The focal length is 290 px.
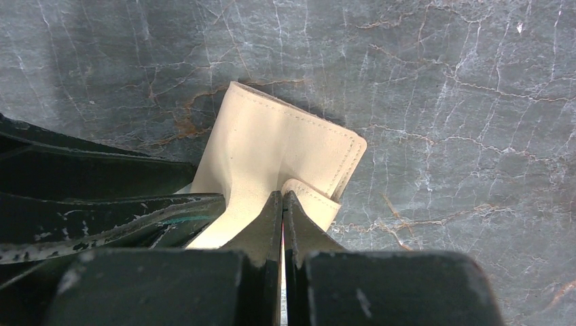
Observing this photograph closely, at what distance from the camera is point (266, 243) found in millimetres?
83

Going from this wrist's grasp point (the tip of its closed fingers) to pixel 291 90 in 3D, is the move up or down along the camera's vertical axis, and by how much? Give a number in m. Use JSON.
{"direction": "up", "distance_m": 0.055}

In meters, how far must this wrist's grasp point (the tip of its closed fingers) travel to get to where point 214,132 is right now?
0.048

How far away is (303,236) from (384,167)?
0.103 metres

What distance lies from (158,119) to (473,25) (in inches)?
6.70

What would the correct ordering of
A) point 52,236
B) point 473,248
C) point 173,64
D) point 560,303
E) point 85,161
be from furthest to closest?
1. point 560,303
2. point 473,248
3. point 173,64
4. point 85,161
5. point 52,236

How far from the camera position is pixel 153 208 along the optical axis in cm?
10.8

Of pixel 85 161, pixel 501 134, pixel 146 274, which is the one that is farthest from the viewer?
pixel 501 134

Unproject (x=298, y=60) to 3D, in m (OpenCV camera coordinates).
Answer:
(0.006, -0.053, 0.149)

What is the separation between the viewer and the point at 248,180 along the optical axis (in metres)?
0.151

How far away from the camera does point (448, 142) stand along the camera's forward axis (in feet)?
0.561

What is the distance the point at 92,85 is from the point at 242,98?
7.9 centimetres

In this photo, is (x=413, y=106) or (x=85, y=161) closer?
(x=85, y=161)

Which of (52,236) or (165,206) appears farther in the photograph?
(165,206)

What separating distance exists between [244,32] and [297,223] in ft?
0.322

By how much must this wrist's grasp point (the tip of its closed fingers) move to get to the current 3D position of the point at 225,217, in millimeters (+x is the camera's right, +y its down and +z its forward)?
(-31, 12, 8)

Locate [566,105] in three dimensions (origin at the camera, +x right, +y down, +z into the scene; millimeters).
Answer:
(161, -34, 168)

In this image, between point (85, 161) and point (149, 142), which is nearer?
point (85, 161)

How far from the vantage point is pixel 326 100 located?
15.8 centimetres

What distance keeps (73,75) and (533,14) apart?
23.5cm

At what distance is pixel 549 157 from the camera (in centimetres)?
17.9

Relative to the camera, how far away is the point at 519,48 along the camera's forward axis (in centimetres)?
15.4

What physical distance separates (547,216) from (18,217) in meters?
0.271

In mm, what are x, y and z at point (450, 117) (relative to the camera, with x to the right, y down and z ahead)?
(93, -26, 166)

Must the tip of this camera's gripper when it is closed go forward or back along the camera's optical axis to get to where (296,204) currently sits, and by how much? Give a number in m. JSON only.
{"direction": "back", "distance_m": 0.025}

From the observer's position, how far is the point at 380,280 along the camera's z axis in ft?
0.106

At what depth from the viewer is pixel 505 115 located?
0.168m
